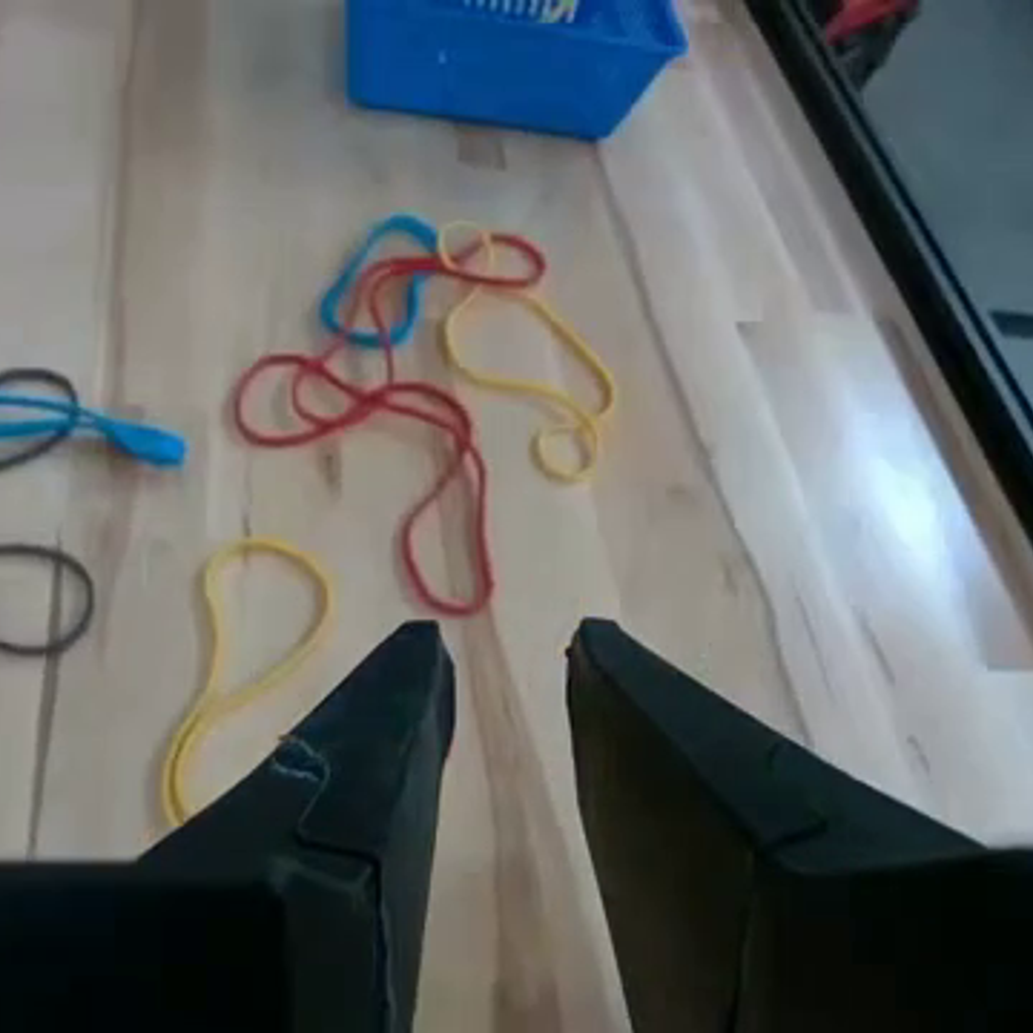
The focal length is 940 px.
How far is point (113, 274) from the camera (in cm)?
33.6
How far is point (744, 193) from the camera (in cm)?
45.2
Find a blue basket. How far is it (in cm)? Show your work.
Pixel: (457, 58)
Endpoints: (348, 68), (658, 68)
Apparent size = 658 - 348 = 310 px
Physical size ≈ 13.5 cm
Distance = focal length × physical size / apparent size = 940 × 13.5 / 310 = 40.9 cm
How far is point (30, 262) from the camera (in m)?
0.331
